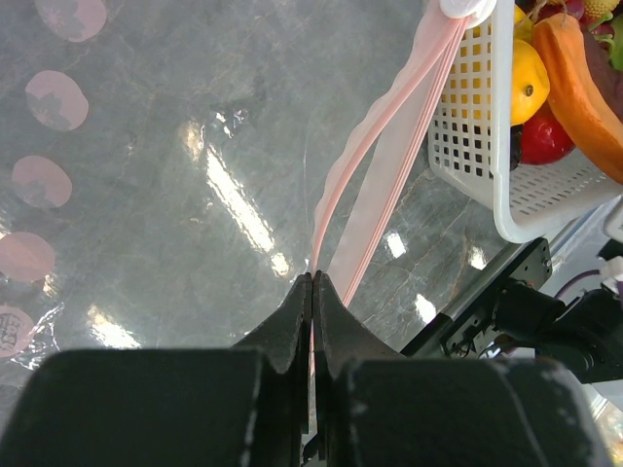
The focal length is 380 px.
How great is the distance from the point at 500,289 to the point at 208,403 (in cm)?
48.3

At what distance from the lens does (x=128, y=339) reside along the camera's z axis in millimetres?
255

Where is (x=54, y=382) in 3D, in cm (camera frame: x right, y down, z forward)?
(-2.2, 1.3, 3.2)

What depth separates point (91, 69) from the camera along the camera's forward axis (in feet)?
0.678

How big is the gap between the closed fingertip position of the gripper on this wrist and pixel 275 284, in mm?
160

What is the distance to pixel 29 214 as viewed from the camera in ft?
0.687

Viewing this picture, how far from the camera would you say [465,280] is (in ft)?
1.425

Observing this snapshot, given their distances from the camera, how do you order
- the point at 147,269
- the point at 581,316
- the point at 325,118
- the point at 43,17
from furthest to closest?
the point at 581,316 → the point at 325,118 → the point at 147,269 → the point at 43,17

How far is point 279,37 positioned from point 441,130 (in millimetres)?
147

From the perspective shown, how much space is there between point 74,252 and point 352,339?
207 mm

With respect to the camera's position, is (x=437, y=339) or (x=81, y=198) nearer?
(x=81, y=198)

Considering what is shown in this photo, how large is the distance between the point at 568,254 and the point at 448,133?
1.183 ft

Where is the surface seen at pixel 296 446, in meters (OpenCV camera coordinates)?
(-0.004, 0.037, 0.066)

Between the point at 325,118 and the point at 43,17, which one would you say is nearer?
the point at 43,17

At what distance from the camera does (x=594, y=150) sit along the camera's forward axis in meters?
0.296

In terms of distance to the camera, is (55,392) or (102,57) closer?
(55,392)

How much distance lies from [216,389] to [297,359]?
0.045 m

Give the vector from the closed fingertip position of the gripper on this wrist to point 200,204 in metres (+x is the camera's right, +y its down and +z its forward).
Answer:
(-0.077, -0.039, 0.107)

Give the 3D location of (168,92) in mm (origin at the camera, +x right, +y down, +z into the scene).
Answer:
(-90, -86, 229)

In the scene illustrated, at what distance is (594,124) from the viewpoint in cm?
28.1

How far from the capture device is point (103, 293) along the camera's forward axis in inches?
9.44

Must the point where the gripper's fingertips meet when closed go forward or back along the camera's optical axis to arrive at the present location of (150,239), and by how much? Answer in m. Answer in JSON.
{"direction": "forward", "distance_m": 0.097}

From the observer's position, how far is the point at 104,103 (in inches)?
8.42

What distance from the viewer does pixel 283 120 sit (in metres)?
0.271

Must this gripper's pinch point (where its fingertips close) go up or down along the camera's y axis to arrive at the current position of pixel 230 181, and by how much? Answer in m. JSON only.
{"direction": "up", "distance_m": 0.055}

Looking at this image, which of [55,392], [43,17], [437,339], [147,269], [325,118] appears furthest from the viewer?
[437,339]
